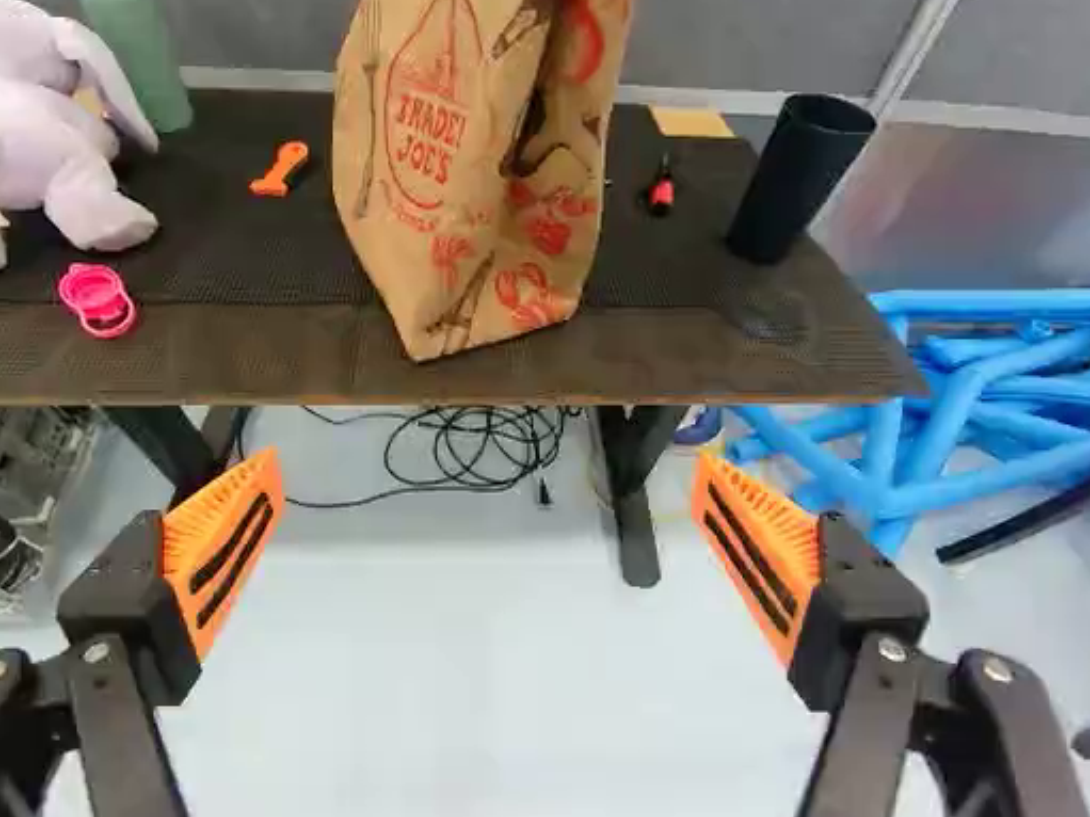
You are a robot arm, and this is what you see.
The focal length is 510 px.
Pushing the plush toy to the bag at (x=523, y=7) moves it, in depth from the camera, closer
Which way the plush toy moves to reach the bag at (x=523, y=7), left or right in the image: right.
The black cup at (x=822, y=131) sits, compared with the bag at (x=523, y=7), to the right in the photo.
